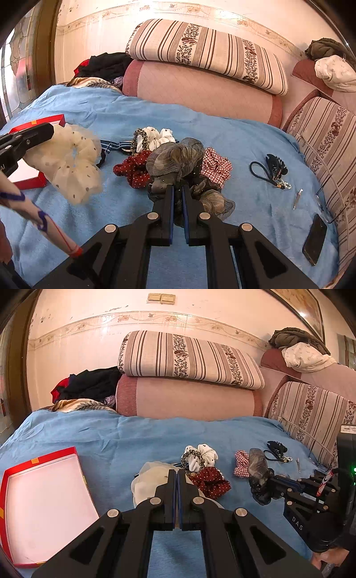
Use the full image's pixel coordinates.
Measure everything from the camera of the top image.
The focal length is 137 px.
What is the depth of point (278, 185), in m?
0.268
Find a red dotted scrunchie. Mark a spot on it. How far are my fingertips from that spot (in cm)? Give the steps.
Where the fingertips would meet: at (177, 191), depth ≈ 12.9 cm
Red dotted scrunchie: at (135, 166), depth ≈ 22.6 cm
Forward = object depth − fingertip depth = 22.6 − 12.9 = 9.7 cm
Right of the fingertips ≈ -6.9 cm
Down from the fingertips ≈ -1.4 cm
Distance = √(forward² + right² + down²) = √(9.7² + (-6.9)² + (-1.4)²) = 12.0 cm
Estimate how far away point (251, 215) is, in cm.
21.4
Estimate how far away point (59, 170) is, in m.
0.111
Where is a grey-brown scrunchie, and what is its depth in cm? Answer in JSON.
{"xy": [178, 158], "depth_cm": 13.5}
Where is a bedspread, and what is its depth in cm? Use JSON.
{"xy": [244, 144], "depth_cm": 38.6}
